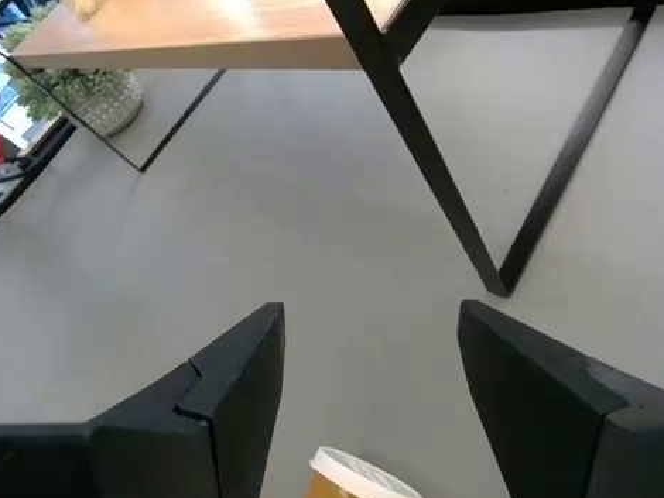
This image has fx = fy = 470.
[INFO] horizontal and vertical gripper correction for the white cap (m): 0.01 left, 0.08 down
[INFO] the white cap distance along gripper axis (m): 0.04
